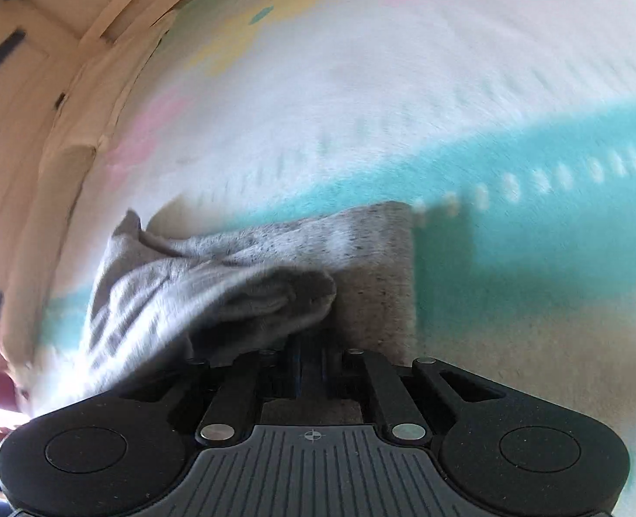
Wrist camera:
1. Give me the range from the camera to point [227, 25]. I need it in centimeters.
Looks like 58.9 cm.
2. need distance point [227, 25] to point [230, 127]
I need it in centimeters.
Around 40.9 cm.
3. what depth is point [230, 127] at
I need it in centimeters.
Somewhere near 40.8 cm.
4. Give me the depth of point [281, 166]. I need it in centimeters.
Around 32.3 cm.
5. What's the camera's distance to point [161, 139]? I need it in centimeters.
53.3 cm.
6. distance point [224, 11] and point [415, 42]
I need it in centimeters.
Around 64.9 cm.
